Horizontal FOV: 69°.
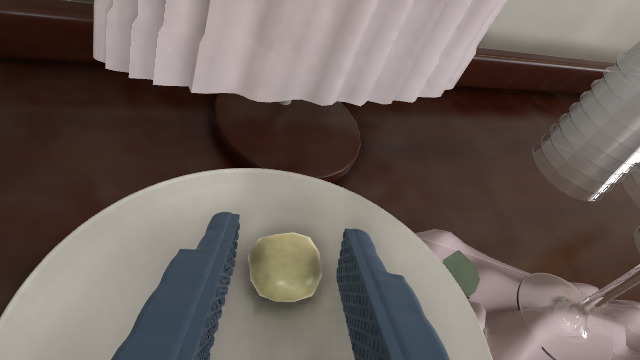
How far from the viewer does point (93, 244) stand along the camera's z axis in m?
0.208

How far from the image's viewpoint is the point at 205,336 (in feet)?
0.381

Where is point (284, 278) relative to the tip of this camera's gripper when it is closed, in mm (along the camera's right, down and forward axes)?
(-1, 13, -8)

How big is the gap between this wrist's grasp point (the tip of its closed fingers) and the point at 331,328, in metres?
0.043

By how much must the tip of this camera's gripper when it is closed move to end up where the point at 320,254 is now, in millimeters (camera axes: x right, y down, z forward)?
(14, 8, 29)

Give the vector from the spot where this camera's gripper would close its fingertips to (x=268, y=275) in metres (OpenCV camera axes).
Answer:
(-0.008, 0.011, -0.007)

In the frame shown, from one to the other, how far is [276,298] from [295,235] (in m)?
0.029

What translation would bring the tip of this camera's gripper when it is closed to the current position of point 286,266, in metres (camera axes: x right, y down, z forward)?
(-0.001, 0.008, -0.007)

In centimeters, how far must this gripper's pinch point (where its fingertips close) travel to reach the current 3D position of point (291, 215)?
3.9

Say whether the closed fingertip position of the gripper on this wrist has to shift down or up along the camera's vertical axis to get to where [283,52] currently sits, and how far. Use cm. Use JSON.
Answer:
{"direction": "up", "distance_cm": 10.2}

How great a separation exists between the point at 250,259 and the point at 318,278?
31 millimetres

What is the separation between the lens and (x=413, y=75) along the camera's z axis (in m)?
0.328

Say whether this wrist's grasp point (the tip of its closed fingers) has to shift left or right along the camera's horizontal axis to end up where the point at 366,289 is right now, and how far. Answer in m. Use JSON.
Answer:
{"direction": "right", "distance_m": 0.028}

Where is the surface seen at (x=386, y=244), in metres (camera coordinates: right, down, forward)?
(0.034, 0.033, 0.237)

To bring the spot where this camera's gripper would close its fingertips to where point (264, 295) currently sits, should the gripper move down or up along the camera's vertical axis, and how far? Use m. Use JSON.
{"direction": "down", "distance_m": 0.021}

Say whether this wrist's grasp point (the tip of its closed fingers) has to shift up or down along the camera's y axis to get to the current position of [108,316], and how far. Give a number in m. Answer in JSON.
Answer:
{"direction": "down", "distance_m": 0.028}

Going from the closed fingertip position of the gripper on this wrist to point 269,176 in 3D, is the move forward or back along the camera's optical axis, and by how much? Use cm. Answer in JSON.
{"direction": "forward", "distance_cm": 4.2}

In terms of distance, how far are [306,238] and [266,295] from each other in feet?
0.102

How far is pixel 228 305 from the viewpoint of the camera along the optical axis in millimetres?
211

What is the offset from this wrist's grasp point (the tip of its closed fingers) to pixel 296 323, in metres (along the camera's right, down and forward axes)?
(0.003, 0.036, 0.005)
